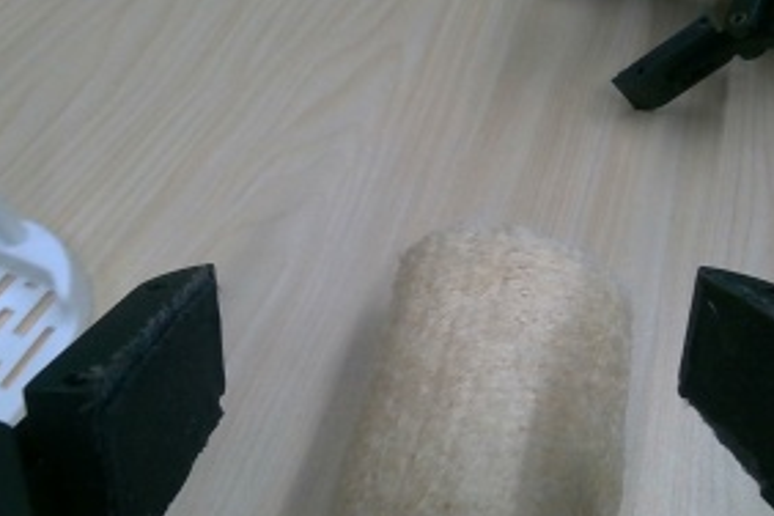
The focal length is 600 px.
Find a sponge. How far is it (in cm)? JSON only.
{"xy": [478, 489], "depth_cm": 10.8}
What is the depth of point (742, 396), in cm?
8.4
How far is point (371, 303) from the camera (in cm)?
20.0
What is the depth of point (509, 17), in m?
0.291
